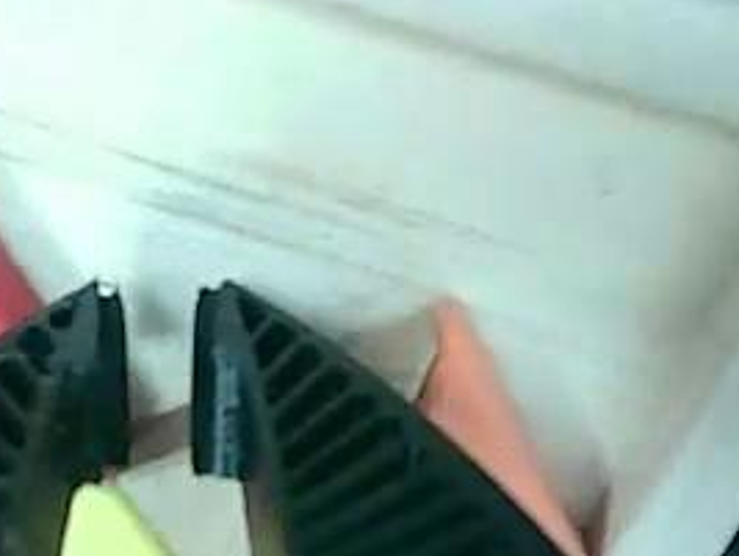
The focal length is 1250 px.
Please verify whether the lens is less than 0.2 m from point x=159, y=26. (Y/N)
Y
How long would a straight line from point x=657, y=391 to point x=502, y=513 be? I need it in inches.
1.7 in
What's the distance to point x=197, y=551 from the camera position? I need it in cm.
14.7 cm
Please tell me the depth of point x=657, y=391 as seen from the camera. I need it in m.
0.139 m
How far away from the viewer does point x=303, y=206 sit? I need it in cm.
12.6 cm
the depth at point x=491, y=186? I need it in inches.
4.9 in
